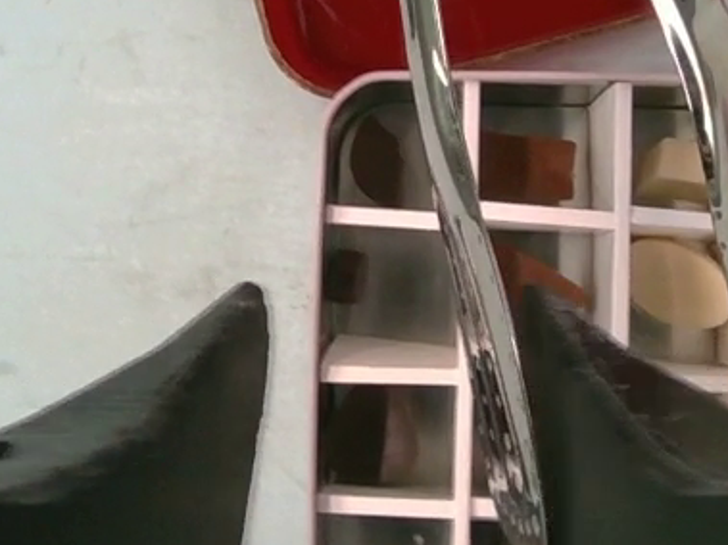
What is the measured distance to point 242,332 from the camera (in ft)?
0.39

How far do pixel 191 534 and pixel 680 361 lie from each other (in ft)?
0.74

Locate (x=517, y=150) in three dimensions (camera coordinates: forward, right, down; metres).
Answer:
(0.276, 0.052, -0.041)

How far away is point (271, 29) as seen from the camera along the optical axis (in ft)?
0.95

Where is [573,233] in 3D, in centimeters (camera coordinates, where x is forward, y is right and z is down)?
(26.8, 6.9, -1.3)

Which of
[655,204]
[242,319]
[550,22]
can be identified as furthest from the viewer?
[550,22]

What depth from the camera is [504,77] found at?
244 millimetres

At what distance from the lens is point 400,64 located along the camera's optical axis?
0.30m

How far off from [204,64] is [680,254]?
0.18 m

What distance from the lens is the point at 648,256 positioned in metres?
0.27

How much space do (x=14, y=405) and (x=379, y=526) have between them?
0.14 meters

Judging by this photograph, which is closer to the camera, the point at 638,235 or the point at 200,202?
the point at 638,235

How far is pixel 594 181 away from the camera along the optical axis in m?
0.27

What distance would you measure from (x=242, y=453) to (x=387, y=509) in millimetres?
146

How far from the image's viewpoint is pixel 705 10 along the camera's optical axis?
0.15 meters

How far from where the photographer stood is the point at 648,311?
278mm

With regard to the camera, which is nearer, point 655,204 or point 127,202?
point 655,204

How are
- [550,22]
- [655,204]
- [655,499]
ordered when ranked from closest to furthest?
[655,499], [655,204], [550,22]

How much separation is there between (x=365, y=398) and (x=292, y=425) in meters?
0.04

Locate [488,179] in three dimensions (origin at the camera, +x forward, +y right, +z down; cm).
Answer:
(27.7, 4.2, -3.2)

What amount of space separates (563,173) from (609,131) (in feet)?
0.09

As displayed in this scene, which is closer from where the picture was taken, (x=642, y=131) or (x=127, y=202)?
(x=642, y=131)

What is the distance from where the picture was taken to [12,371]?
0.32 m
